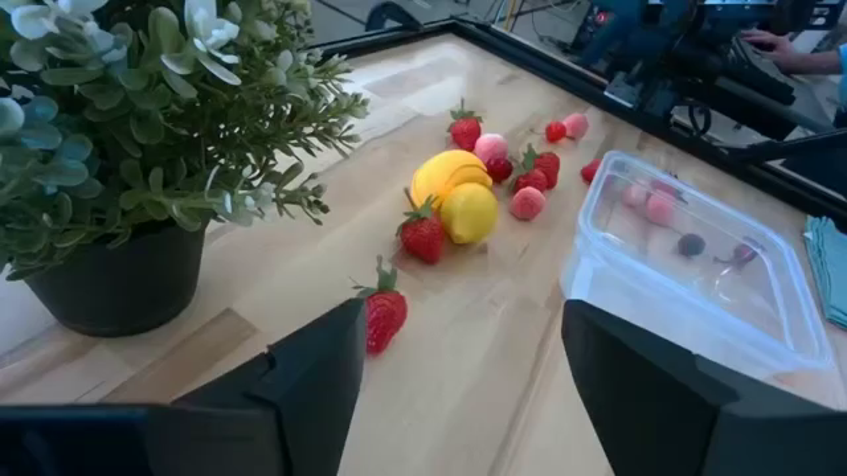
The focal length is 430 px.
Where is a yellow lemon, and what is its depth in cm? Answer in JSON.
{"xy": [463, 202], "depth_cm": 30.4}
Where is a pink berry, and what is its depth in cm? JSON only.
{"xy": [527, 200], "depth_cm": 34.7}
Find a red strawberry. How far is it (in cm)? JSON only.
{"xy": [557, 131], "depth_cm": 52.9}
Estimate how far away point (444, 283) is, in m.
0.266
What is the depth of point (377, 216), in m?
0.292
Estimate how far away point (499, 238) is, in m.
0.306
